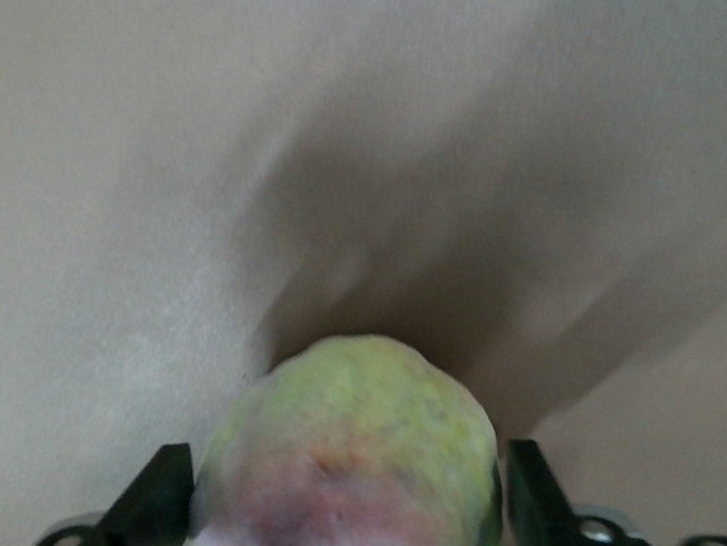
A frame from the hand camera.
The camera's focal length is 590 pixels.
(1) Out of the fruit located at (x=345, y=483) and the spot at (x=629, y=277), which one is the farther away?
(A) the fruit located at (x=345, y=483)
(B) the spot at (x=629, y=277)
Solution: (B) the spot at (x=629, y=277)
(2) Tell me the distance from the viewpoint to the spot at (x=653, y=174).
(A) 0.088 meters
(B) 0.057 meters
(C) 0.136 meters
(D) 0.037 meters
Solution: (C) 0.136 meters
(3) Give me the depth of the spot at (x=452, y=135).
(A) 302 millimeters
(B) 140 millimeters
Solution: (B) 140 millimeters
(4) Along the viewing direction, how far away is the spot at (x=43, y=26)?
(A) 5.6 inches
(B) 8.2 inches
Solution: (A) 5.6 inches
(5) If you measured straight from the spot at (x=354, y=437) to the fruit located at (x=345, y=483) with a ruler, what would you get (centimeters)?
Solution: 1.0 centimeters
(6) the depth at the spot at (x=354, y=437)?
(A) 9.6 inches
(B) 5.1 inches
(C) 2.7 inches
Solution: (B) 5.1 inches
